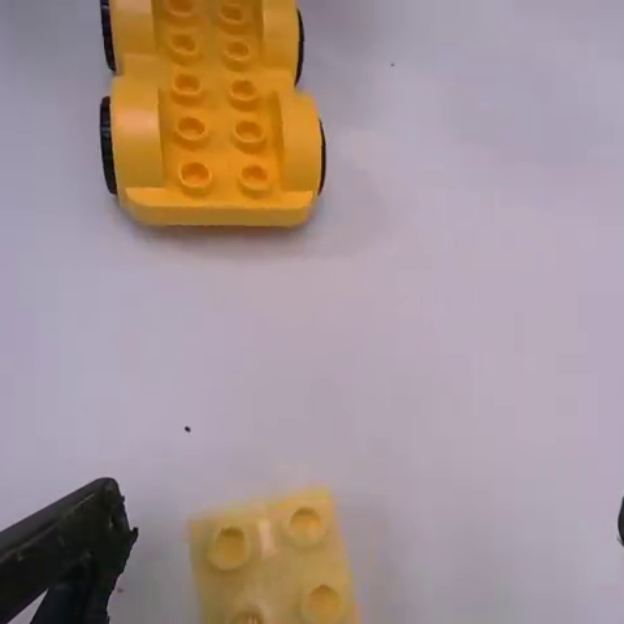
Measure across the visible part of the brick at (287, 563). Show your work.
Real size ≈ 3.3 cm
Edges: (195, 581), (346, 553)
Size in pixels = √((346 - 195)² + (581 - 553)²) = 154 px
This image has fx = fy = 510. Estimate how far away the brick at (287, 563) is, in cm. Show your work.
Distance = focal length × real size / size in pixels = 510 × 3.3 / 154 = 10.9 cm
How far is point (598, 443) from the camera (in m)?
0.172
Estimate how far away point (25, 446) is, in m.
0.122
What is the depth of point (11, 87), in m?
0.157
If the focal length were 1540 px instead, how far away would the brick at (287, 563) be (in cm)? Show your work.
Distance = focal length × real size / size in pixels = 1540 × 3.3 / 154 = 33.0 cm
